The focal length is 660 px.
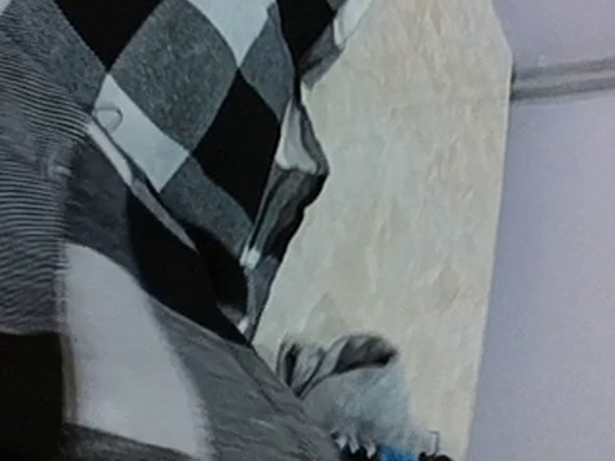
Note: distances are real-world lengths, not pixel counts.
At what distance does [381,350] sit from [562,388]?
0.314 m

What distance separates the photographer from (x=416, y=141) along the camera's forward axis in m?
0.394

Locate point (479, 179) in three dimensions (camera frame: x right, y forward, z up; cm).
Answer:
(13.6, 50.7, 3.9)

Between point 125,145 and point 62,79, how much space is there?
0.031 meters

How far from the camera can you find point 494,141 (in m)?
0.548

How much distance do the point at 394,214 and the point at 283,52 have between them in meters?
0.141

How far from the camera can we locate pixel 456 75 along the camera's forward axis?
0.468 meters

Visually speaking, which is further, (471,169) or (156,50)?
(471,169)

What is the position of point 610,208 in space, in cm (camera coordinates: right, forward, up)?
(28.2, 56.8, 1.6)

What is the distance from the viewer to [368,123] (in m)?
0.340

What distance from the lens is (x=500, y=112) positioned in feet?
1.892

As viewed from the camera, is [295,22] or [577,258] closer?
[295,22]

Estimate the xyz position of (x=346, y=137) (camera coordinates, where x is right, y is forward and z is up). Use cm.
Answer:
(1.9, 31.9, 4.6)

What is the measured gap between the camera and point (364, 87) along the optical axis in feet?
1.103

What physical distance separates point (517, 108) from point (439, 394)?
391 millimetres

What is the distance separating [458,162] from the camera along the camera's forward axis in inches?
18.24

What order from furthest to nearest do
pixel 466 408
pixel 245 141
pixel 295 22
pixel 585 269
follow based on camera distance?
pixel 585 269, pixel 466 408, pixel 295 22, pixel 245 141

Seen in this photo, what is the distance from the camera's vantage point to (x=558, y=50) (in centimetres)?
63.8

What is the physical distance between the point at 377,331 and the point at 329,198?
0.082m

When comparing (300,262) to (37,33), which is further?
(300,262)

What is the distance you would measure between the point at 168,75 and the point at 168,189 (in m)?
0.036

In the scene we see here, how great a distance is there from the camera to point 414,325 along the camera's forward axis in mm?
381

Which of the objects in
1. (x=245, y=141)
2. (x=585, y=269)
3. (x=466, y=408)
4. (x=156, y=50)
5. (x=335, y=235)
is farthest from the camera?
(x=585, y=269)
